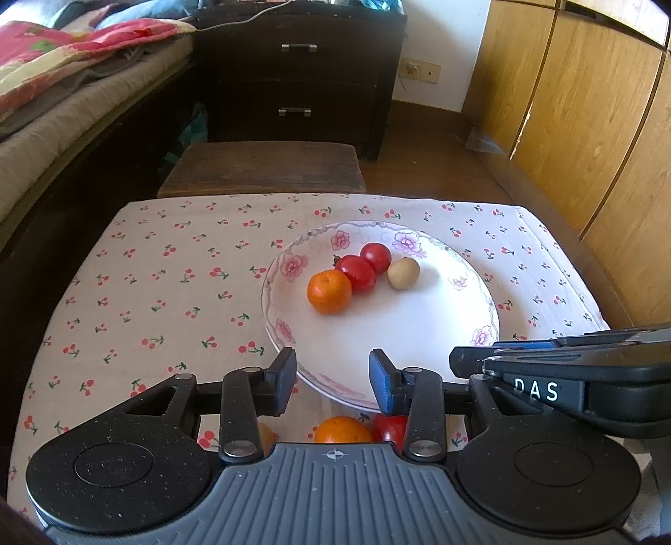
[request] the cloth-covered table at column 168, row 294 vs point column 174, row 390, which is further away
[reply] cloth-covered table at column 168, row 294
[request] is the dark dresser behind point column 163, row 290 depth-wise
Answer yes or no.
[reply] yes
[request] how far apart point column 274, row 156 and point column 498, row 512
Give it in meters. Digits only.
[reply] 0.471
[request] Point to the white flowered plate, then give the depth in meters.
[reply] column 399, row 327, 0.249 m
